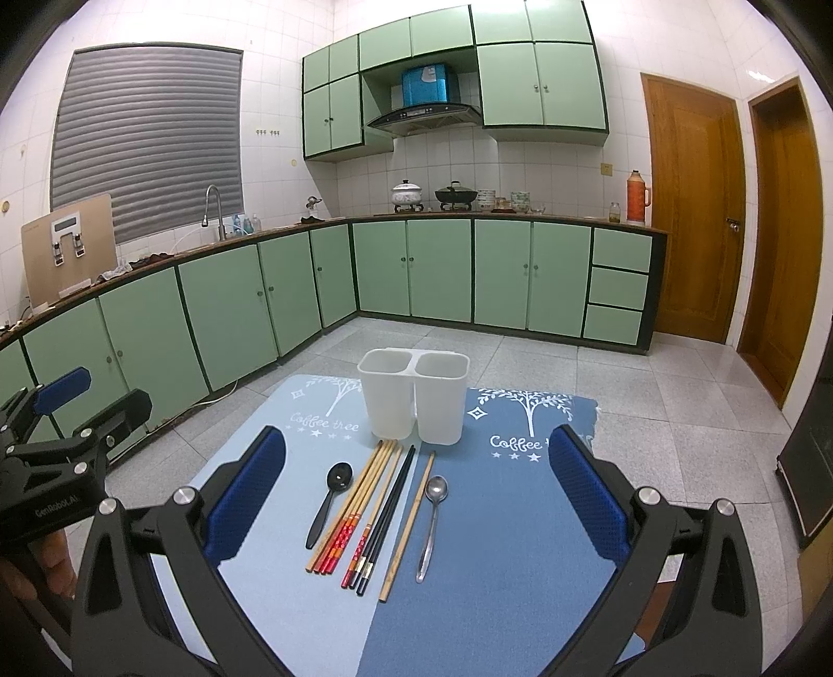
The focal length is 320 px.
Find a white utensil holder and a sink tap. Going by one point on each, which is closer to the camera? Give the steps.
White utensil holder: pixel (406, 384), depth ≈ 42.2 cm
Sink tap: pixel (221, 229), depth ≈ 165.5 cm
Depths: 42.2 < 165.5
Closer: white utensil holder
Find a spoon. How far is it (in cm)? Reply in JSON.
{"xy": [339, 476], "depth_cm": 39.0}
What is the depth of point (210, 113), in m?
1.405
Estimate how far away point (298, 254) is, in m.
1.814
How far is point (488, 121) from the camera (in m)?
1.600
